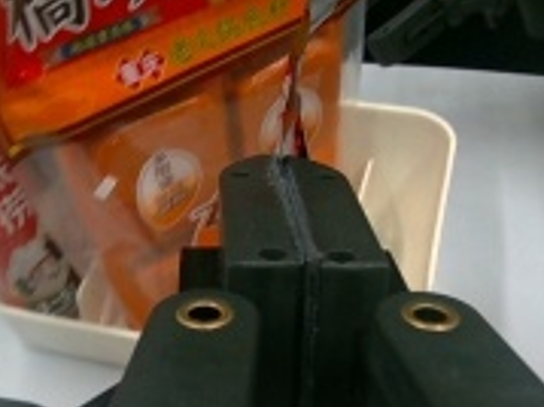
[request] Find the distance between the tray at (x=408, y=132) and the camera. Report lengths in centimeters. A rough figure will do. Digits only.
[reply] 36
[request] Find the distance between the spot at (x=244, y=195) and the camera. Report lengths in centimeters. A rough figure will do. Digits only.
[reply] 12
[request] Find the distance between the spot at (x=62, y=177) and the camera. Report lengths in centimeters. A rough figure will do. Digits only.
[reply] 26
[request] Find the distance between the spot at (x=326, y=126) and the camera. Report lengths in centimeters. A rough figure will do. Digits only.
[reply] 33
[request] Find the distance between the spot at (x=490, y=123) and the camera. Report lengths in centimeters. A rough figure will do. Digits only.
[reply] 49
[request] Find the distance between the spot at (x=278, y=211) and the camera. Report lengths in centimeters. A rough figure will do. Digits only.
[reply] 11
